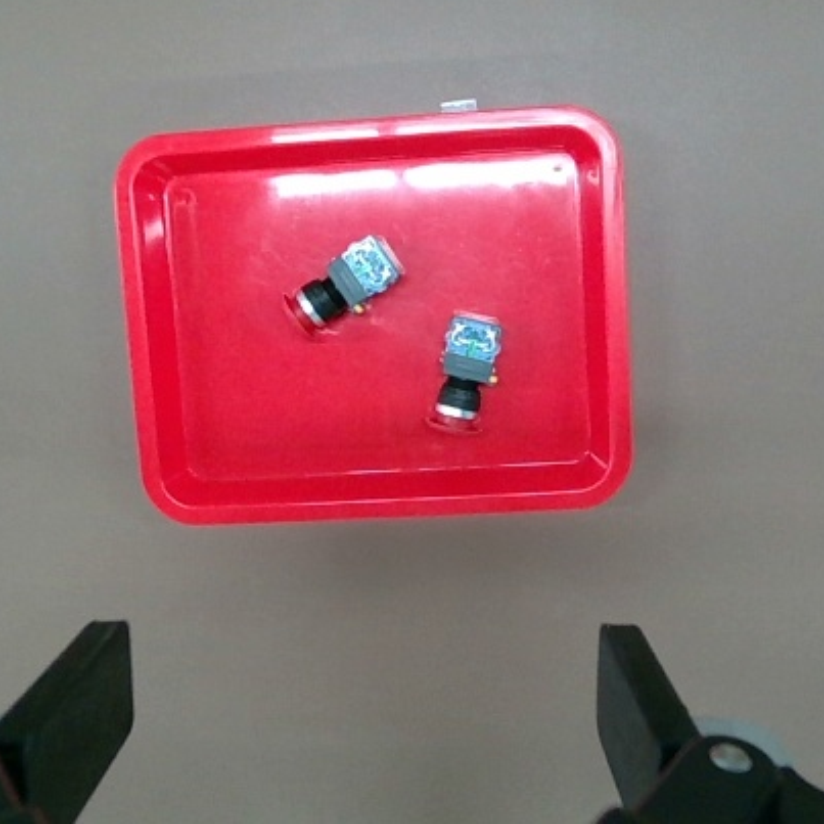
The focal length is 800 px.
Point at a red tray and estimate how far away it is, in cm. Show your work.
Pixel: (272, 420)
Edge pixels: (128, 329), (627, 304)
Size in the image = sqrt((627 - 128)**2 + (329 - 304)**2) = 500 px
True size ~ 33.0 cm
Depth = focal length * true size / size in the image = 800 * 33.0 / 500 = 52.8 cm
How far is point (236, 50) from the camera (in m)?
0.537
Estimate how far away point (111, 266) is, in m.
0.558
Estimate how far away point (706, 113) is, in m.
0.526
